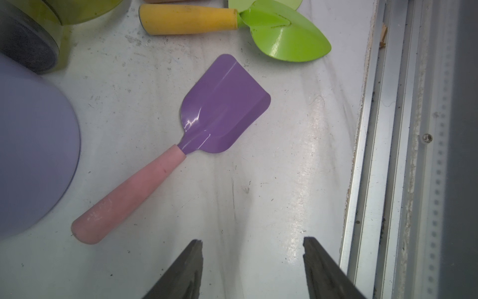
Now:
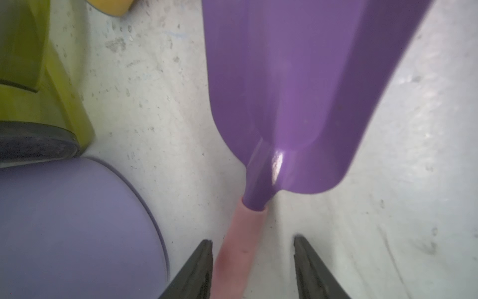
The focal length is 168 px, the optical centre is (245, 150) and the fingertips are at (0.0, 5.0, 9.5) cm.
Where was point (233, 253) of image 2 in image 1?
[158, 169]
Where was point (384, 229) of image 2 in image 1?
[233, 179]
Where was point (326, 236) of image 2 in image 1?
[208, 179]
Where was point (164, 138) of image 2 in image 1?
[135, 99]
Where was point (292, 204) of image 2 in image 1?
[198, 159]
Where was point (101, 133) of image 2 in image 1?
[74, 72]
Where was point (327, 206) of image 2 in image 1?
[214, 164]
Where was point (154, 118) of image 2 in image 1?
[135, 86]
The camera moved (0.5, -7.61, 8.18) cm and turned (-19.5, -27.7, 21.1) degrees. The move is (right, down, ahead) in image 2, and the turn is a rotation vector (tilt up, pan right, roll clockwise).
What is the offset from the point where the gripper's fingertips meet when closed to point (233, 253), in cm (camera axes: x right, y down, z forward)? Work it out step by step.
Same point in image 1: (158, 169)
Lens distortion: small
Without the rotation = (158, 169) rotated by (19.5, 27.7, -21.1) degrees = (246, 125)
Shift in y = 125 - 253 = -128 px
Pixels from centre = 125 - 150 = -25 px
Depth = (focal length * move down - pixels from centre * move ahead) / shift = (168 * (-7.61) - (-25) * 8.18) / (-128) = (-1278.48 - (-204.5)) / (-128) = -1073.98 / (-128) = 8.4 cm
Right of the camera ≈ -0.6 cm
Down from the camera ≈ 4.9 cm
Offset = (right, down, depth) - fingertips = (-0.6, 4.9, 8.4) - (0.0, 5.0, 9.5) = (-0.6, -0.1, -1.1) cm
Is that point where the fingertips would close? yes
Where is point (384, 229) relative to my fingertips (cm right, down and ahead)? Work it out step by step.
Same point in image 1: (233, 179)
Lens distortion: small
Without the rotation = (233, 179) rotated by (19.5, 27.7, -21.1) degrees = (319, 108)
Shift in y = 108 - 229 = -121 px
Pixels from centre = 108 - 150 = -42 px
Depth = (focal length * move down - pixels from centre * move ahead) / shift = (168 * (-7.61) - (-42) * 8.18) / (-121) = (-1278.48 - (-343.56)) / (-121) = -934.92 / (-121) = 7.7 cm
Right of the camera ≈ 6.4 cm
Down from the camera ≈ 3.4 cm
Offset = (right, down, depth) - fingertips = (6.4, 3.4, 7.7) - (0.0, 5.0, 9.5) = (6.4, -1.6, -1.8) cm
Is that point where the fingertips would close? no
